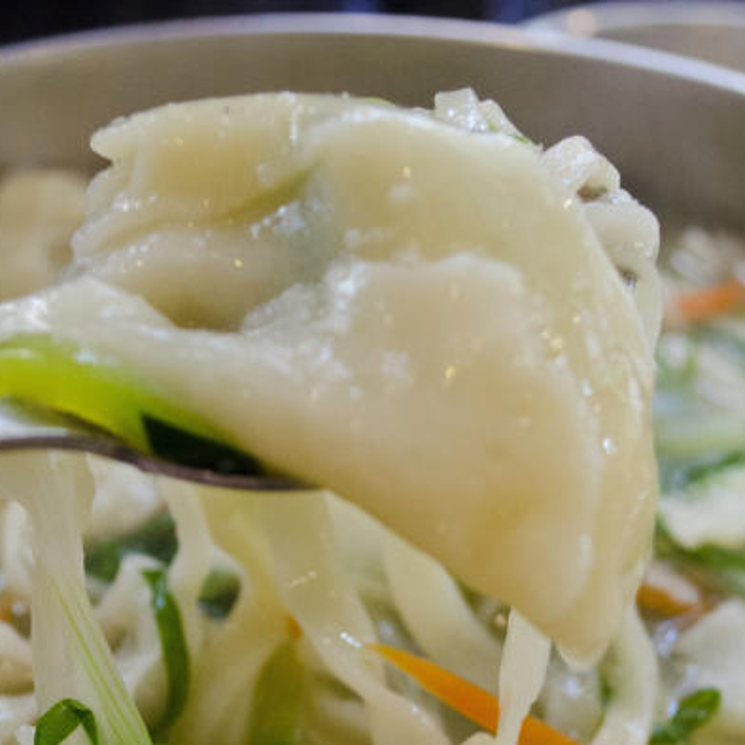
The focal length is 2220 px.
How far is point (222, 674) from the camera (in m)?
0.239
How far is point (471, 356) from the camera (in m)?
0.200
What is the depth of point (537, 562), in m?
0.204
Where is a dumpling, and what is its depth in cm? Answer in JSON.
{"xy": [394, 326], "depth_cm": 20.1}
